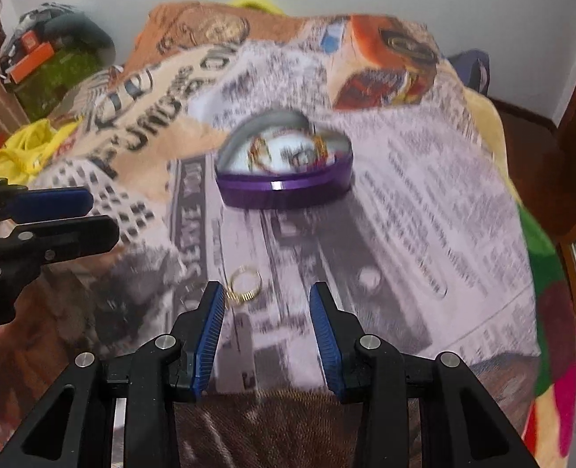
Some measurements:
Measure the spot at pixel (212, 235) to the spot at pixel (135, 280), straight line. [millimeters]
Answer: About 62 mm.
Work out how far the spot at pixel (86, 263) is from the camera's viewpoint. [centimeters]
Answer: About 15 cm.
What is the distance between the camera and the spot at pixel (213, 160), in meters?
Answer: About 0.24 m.
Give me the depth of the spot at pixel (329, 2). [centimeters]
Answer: About 95 cm.
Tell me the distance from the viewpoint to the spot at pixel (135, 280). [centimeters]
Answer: About 16 cm.
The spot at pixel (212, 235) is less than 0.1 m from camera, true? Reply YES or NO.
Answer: NO.
